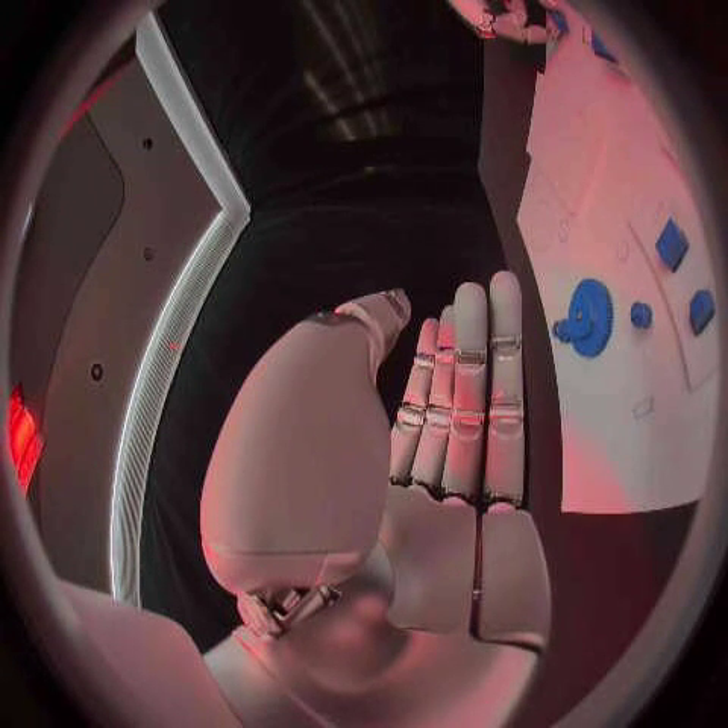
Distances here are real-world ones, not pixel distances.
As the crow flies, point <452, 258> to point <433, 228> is 154 millimeters.
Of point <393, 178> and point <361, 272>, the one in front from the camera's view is point <361, 272>.
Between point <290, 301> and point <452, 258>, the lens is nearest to point <452, 258>.
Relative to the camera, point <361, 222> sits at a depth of 857 millimeters.
